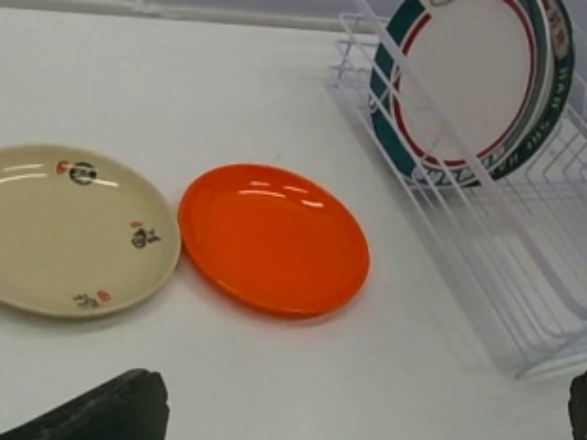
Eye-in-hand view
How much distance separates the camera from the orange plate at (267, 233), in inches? 22.9 inches
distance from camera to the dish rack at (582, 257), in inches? 29.7 inches
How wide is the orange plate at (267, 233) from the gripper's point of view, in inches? 5.8 inches
